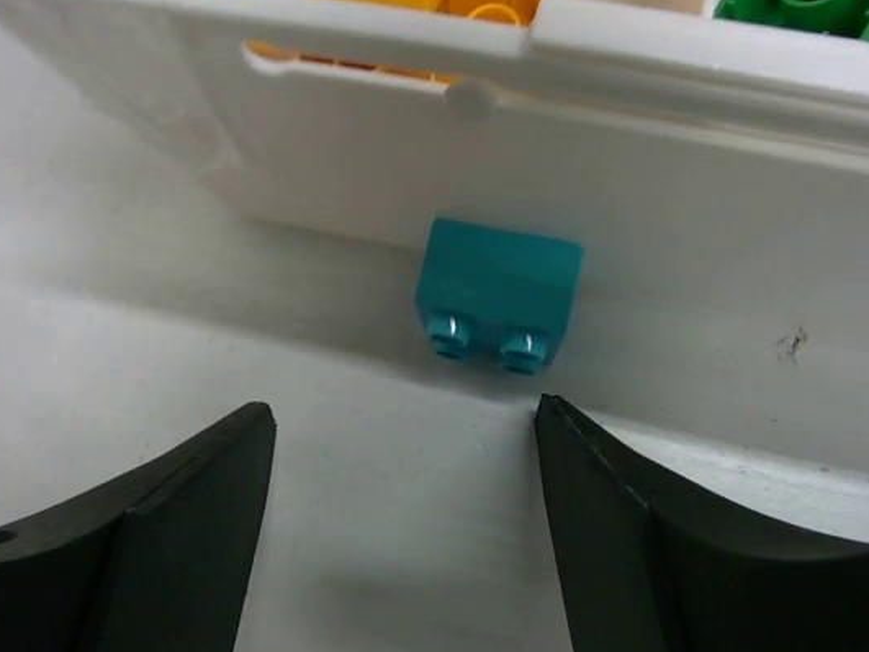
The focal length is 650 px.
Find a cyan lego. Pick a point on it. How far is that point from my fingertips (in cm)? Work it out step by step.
Where the fingertips would meet: at (404, 414), depth ≈ 14.9 cm
Cyan lego: at (495, 289), depth ≈ 13.0 cm
Ahead = object depth − fingertip depth = 13.0 − 14.9 = -1.9 cm
Right of the fingertips ≈ 1.9 cm
Down from the fingertips ≈ -2.8 cm
Straight-line distance = √(ahead² + right² + down²) = √((-1.9)² + 1.9² + (-2.8)²) = 3.9 cm
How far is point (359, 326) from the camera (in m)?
0.162
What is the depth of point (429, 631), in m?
0.143
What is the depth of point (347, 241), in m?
0.168
